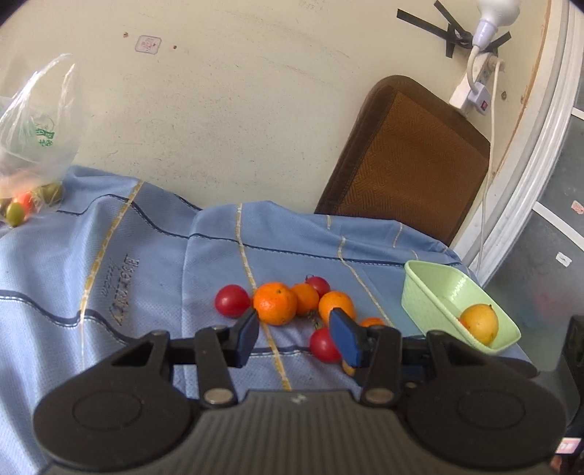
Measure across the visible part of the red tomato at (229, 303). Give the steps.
Actual size ≈ 2.8 cm
Edges: (220, 313), (244, 289)
Apparent size = sqrt((244 - 220)^2 + (313 - 289)^2) = 34 px
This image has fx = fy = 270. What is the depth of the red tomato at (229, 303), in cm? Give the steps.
Distance from the camera = focal length * actual size / apparent size = 270 * 2.8 / 34 = 22.2 cm
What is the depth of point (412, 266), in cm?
34.4
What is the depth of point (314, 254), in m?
0.38
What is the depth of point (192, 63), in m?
0.27
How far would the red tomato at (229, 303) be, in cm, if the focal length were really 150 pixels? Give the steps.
Distance from the camera = focal length * actual size / apparent size = 150 * 2.8 / 34 = 12.4 cm
